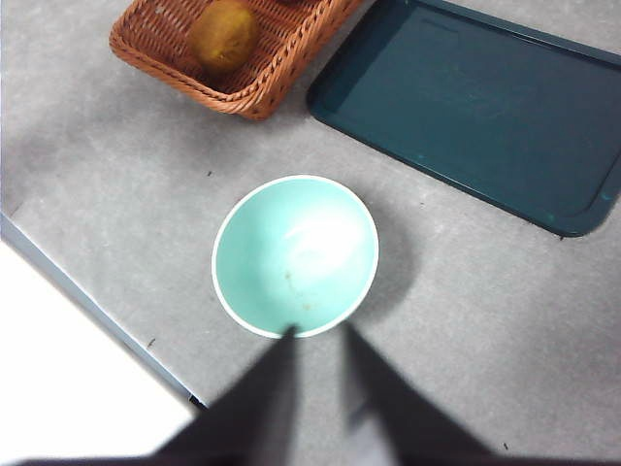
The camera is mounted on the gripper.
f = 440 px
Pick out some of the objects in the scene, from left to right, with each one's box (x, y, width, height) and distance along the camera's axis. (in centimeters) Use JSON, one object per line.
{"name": "brown wicker basket", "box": [110, 0, 251, 119], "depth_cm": 44.5}
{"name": "yellow-brown fruit", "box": [188, 0, 71, 77], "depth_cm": 39.9}
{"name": "mint green bowl", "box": [212, 176, 166, 162], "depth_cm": 36.4}
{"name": "dark green tray", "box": [309, 0, 312, 236], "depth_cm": 35.5}

